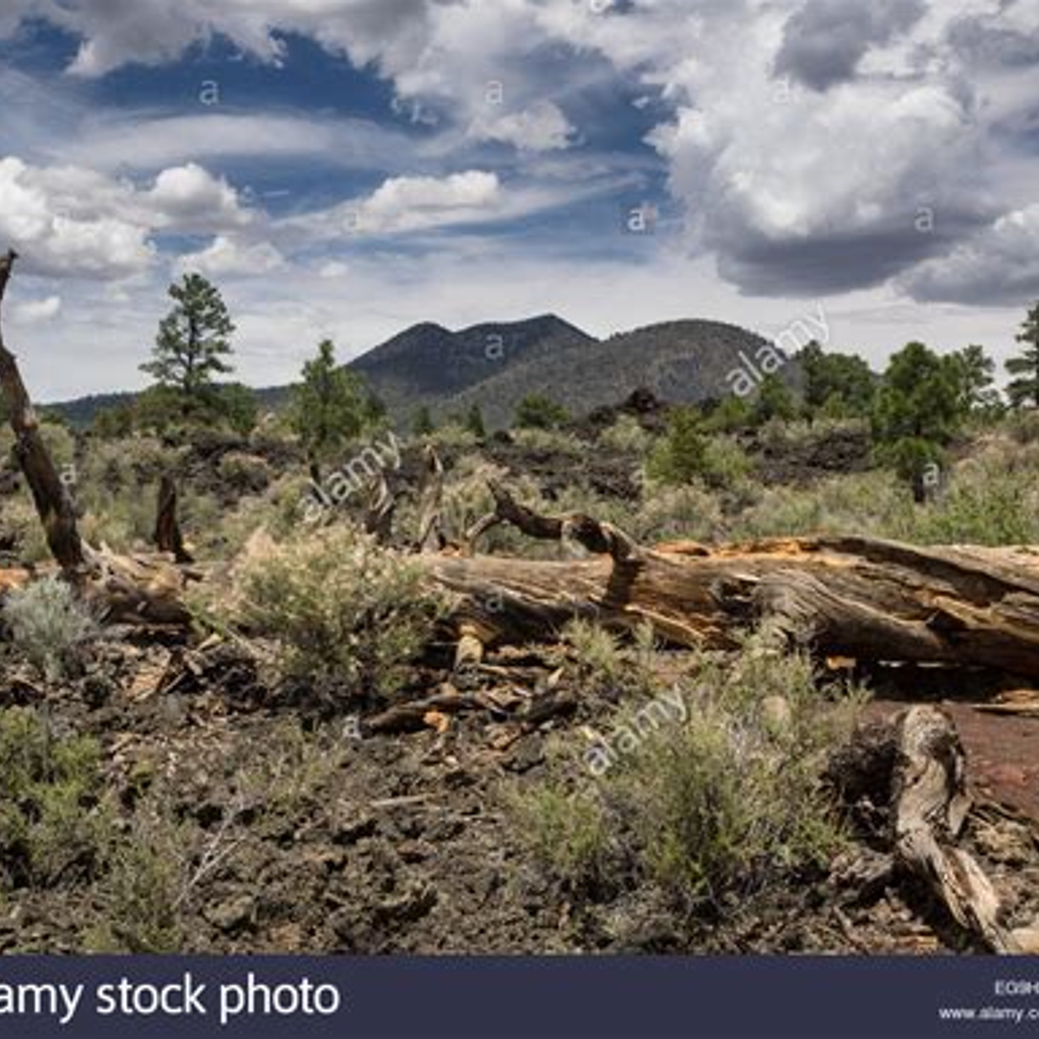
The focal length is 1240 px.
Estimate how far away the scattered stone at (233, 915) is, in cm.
505.5
